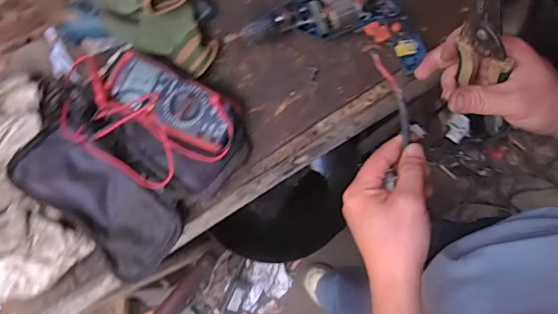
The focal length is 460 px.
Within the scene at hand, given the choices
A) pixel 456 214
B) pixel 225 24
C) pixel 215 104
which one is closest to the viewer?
pixel 215 104

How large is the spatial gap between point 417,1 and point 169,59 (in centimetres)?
39.1

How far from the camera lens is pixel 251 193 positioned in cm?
72.5

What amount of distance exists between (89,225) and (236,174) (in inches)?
8.02

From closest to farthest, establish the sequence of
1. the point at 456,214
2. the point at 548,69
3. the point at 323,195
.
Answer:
the point at 548,69 < the point at 323,195 < the point at 456,214

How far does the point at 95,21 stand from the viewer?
698 mm

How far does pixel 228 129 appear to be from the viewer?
631 mm

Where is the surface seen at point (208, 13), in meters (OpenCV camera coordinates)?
(-0.105, -0.217, 0.688)

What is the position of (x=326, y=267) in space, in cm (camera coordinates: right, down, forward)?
(14.2, 32.6, 137.5)

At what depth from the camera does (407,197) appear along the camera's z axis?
369mm

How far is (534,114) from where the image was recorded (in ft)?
1.210

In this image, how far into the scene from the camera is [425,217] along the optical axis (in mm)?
369

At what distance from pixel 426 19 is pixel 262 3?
26.2 cm

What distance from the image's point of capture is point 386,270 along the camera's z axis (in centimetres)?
37.2

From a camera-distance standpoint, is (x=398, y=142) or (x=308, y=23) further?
(x=308, y=23)

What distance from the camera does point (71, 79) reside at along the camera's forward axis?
2.380 ft

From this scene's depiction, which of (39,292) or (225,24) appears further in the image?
(225,24)

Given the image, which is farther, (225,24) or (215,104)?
(225,24)

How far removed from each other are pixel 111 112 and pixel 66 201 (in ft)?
0.430

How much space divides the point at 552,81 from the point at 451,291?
0.222 m

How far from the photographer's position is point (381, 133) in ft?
3.009

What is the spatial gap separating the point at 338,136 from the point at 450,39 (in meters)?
0.339

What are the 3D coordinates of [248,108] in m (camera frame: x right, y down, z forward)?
(-0.045, -0.072, 0.681)
